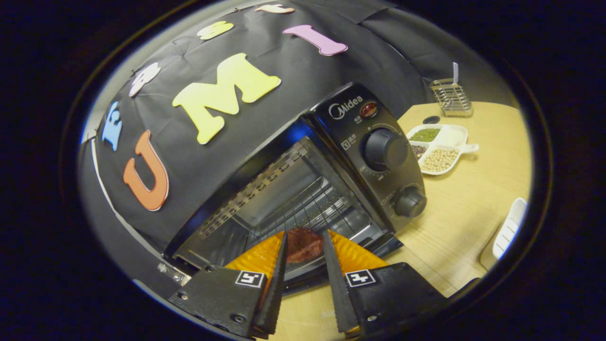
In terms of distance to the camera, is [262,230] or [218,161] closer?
[262,230]

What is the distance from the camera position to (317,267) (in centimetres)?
14.8

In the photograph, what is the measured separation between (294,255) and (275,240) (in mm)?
66

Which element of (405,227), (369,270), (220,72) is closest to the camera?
(369,270)

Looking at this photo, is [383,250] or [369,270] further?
[383,250]

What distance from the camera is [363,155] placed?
102 millimetres

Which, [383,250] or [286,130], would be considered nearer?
[286,130]

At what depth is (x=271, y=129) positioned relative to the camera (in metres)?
0.441

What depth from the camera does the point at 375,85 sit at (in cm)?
47.9

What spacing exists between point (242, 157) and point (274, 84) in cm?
29.7

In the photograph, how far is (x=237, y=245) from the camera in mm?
258

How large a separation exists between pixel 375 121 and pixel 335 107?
0.106ft

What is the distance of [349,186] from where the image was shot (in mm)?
119

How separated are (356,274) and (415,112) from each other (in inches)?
23.18

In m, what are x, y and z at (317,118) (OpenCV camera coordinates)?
(0.006, -0.039, 0.090)

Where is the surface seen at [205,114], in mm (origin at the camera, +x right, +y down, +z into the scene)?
(-340, -222, 388)

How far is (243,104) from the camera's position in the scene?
410 mm

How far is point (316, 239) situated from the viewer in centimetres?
16.9

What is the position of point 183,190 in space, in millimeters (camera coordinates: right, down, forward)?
(-433, 70, 398)

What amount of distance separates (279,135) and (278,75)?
48.2cm

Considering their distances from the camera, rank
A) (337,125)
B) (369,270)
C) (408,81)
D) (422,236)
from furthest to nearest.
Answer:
1. (408,81)
2. (422,236)
3. (337,125)
4. (369,270)

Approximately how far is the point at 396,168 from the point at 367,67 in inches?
25.37

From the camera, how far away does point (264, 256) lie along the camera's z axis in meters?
0.093
